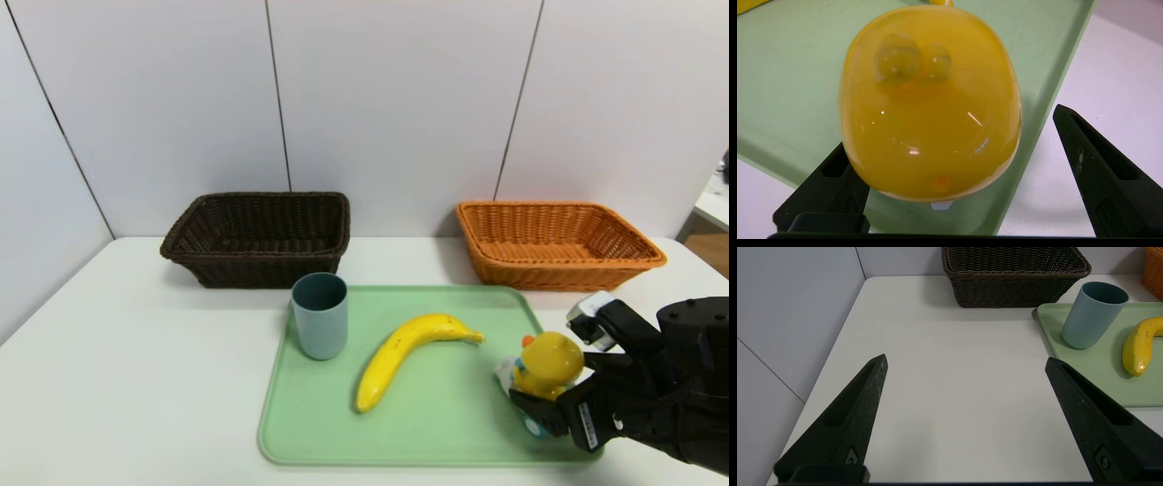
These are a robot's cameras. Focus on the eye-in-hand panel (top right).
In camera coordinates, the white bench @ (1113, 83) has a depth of 17.5 cm.
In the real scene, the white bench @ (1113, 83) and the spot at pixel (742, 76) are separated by 28.5 cm, point to point.
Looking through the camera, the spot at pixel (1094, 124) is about 16.7 cm away.
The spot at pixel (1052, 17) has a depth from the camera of 18.0 cm.
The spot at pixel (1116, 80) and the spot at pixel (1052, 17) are 7.3 cm apart.
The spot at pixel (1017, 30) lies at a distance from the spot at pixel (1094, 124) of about 9.6 cm.
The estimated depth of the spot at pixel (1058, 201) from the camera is 15.4 cm.
